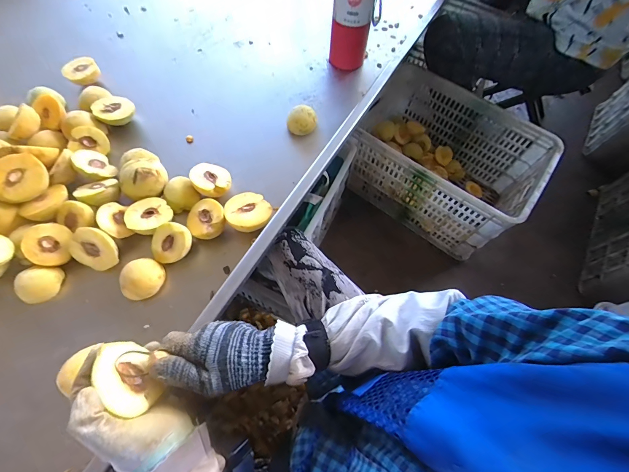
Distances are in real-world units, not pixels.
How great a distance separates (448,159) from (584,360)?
3.474 ft

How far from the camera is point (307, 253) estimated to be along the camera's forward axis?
0.521 meters

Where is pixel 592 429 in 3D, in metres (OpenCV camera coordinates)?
(0.154, 0.107, 0.168)

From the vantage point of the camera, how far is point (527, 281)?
105.0 cm

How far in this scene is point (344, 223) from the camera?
1.032 m

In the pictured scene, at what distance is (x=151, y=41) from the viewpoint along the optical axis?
2.497 ft

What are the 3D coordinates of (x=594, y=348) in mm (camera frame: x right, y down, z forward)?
(182, 73, 197)

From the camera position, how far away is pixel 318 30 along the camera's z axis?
31.87 inches

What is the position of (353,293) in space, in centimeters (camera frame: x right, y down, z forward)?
(6.8, 10.0, 53.2)

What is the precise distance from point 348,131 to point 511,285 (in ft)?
2.808

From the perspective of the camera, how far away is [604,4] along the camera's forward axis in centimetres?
72.2

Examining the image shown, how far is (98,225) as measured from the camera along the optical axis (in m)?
0.484

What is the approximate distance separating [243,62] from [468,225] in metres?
0.735

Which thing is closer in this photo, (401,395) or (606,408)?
(606,408)

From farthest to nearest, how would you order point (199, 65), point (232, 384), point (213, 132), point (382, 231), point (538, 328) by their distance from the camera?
point (382, 231) > point (199, 65) > point (213, 132) > point (232, 384) > point (538, 328)

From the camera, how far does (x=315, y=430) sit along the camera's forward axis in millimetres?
425

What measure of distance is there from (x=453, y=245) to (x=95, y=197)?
92.9 cm

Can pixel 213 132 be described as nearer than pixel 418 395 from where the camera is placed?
No

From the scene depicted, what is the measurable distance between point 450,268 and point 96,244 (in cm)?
90.3

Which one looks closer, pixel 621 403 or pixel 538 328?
pixel 621 403

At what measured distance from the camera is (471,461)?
0.190 m

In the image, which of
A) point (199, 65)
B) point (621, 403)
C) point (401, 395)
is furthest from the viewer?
point (199, 65)

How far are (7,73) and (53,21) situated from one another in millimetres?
195
